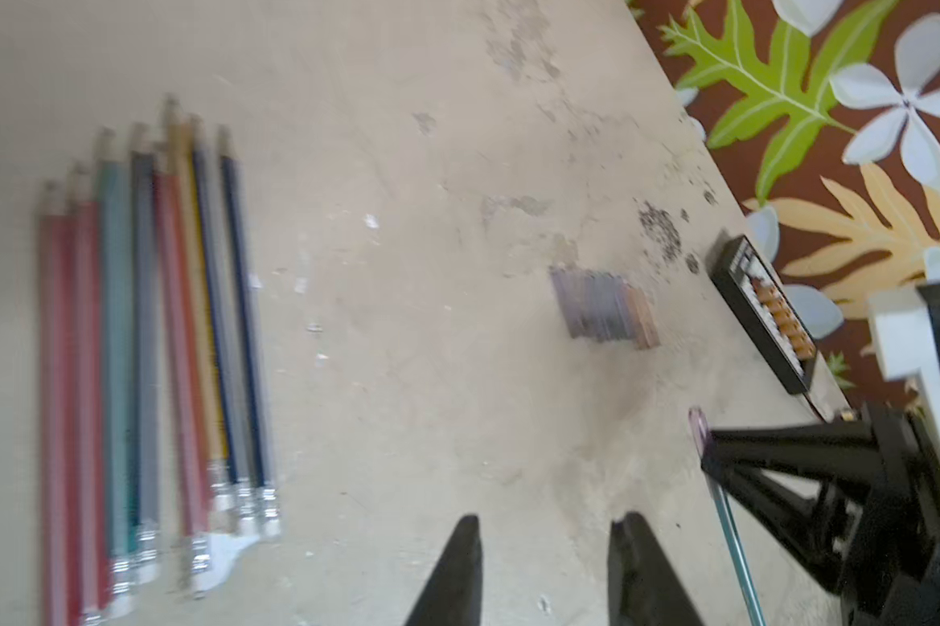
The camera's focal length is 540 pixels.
TCP approach offset of the teal pencil @ (112, 171) = 6.6 in
the teal pencil @ (112, 171) height off gripper centerline, wrist view = 0.2 in up
sideways alignment to the teal pencil @ (112, 171) = 7.8 in left
